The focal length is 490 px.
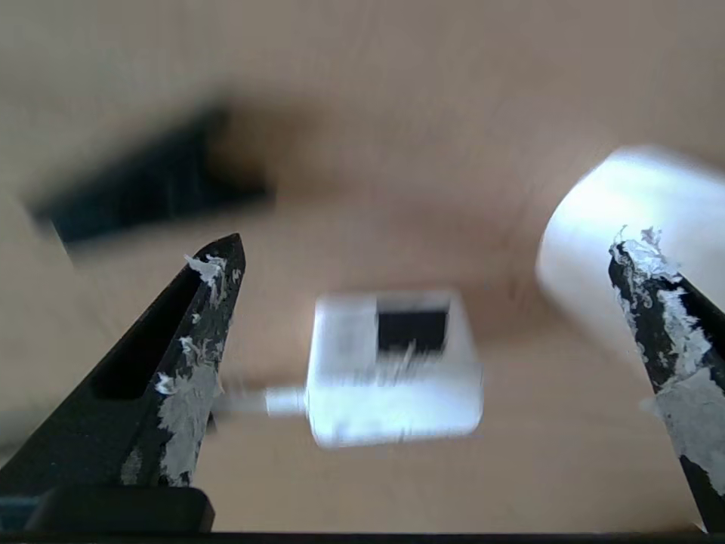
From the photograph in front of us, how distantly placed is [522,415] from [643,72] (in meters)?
0.19

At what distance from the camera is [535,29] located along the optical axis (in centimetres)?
17.2

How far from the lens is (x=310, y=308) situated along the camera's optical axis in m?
0.19

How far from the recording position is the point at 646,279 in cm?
10.2

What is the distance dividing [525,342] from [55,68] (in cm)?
22.0

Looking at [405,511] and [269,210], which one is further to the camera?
[405,511]

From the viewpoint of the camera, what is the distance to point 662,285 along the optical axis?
98mm

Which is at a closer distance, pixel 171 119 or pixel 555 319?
pixel 171 119

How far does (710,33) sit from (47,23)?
0.790 ft

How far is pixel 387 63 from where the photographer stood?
6.31 inches

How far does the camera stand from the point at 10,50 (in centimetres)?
12.7

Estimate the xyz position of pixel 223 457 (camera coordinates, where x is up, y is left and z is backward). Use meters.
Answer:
(-0.081, 0.060, -0.215)

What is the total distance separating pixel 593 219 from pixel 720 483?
13.3 cm

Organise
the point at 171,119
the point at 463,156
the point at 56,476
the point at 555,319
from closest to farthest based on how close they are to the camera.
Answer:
the point at 56,476, the point at 171,119, the point at 463,156, the point at 555,319

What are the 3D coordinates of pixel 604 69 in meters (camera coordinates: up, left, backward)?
(0.080, -0.096, -0.190)

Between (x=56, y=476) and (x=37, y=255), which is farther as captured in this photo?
(x=37, y=255)

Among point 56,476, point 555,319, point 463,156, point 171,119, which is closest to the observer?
point 56,476

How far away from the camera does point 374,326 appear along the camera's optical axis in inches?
7.03

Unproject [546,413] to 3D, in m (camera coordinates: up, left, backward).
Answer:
(-0.084, -0.110, -0.285)

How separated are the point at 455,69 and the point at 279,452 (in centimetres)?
17.7

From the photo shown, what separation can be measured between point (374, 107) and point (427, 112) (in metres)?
0.02

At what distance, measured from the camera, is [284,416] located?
0.22m

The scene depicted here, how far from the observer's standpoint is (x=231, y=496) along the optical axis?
228 millimetres
